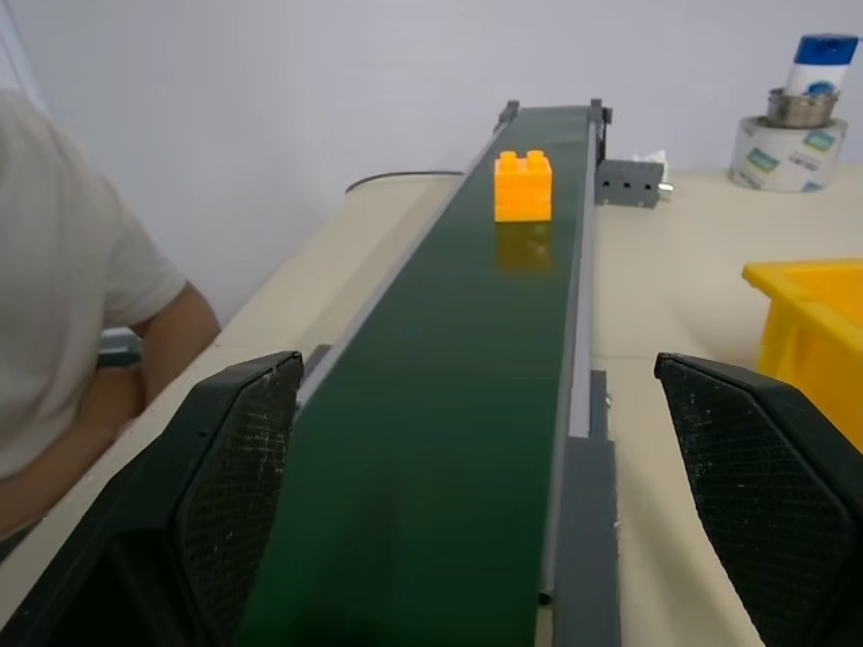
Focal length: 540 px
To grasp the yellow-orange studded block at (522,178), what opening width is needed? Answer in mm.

Close to 31mm.

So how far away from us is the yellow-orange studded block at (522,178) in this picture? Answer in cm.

29.9cm.

